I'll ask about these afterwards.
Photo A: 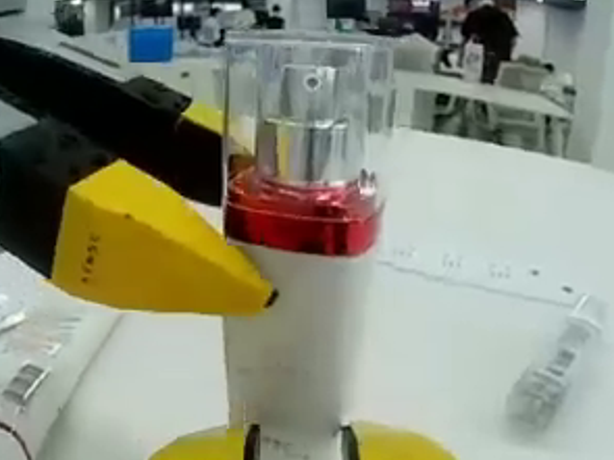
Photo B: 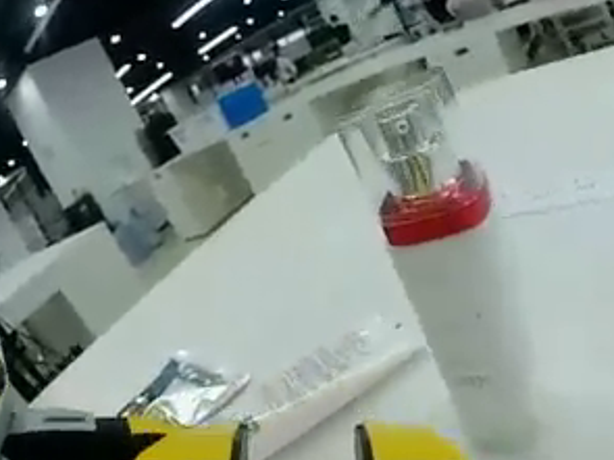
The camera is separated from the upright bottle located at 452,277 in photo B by 5.6 inches.
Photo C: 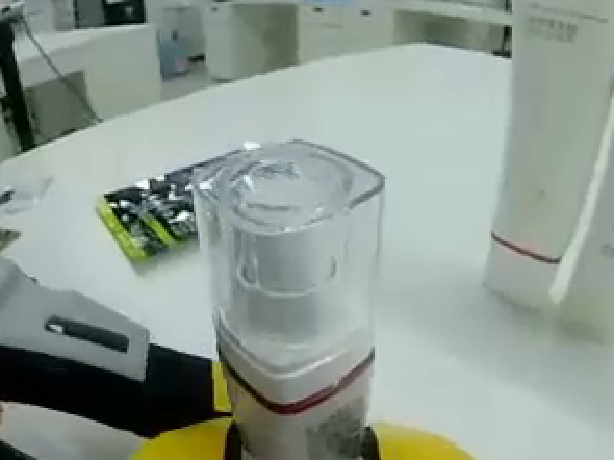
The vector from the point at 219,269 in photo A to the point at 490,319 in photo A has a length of 10.2 inches.
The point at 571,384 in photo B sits 7.5 inches from the camera.
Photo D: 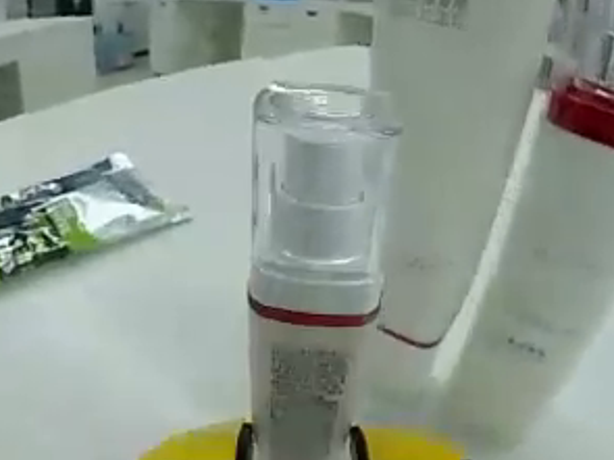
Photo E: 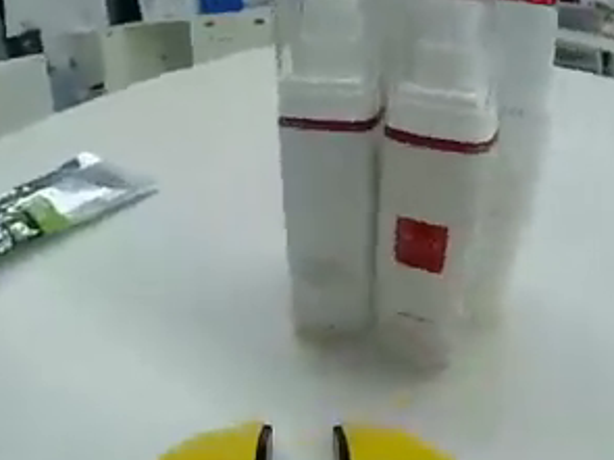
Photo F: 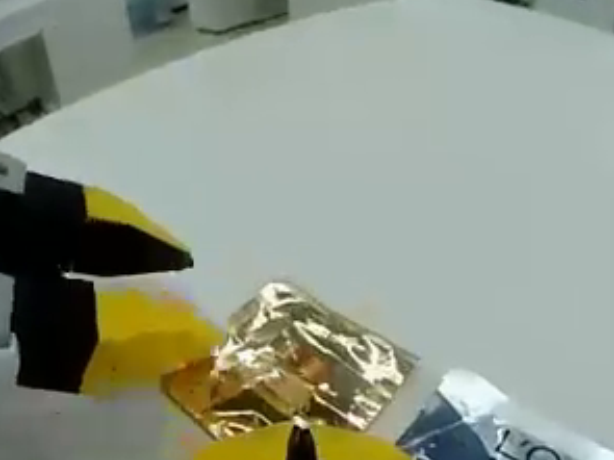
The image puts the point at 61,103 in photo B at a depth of 167.0 inches.
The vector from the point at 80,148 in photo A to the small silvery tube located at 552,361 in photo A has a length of 9.0 inches.
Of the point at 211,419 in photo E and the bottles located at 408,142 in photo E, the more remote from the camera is the point at 211,419 in photo E.
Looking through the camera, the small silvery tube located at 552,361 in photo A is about 7.8 inches away.
